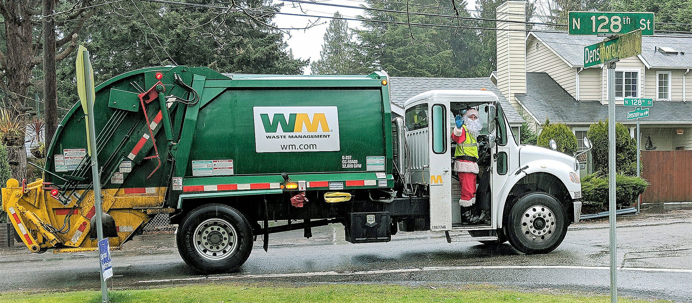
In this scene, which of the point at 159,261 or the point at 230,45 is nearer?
the point at 159,261

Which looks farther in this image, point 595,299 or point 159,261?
point 159,261

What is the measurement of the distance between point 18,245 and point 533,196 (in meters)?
10.5

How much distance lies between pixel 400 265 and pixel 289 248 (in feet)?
9.94

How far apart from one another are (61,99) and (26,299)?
27347 mm

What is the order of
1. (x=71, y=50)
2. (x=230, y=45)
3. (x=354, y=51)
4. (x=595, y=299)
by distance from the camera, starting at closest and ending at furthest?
(x=595, y=299)
(x=71, y=50)
(x=230, y=45)
(x=354, y=51)

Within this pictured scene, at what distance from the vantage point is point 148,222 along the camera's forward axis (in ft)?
27.7

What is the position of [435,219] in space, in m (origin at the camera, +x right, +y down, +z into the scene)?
(1.35, 1.03, 8.94)

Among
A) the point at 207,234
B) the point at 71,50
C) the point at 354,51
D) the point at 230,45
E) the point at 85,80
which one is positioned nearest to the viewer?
the point at 85,80

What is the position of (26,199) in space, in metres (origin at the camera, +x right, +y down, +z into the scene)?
(-4.30, 0.65, 7.97)

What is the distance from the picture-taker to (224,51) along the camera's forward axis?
24.7 metres

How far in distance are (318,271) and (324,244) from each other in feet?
11.0

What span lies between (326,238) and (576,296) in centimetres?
695

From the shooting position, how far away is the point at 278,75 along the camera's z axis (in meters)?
8.78

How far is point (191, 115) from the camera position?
27.1 feet

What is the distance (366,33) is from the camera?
40.1m

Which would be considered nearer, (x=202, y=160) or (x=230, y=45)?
(x=202, y=160)

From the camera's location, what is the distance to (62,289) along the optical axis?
733 cm

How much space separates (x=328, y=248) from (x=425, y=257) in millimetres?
2205

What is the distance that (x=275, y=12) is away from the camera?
1062cm

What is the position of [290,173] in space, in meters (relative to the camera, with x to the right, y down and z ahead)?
(-0.81, 0.32, 8.52)

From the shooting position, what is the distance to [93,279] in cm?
817

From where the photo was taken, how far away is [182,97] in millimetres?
8312
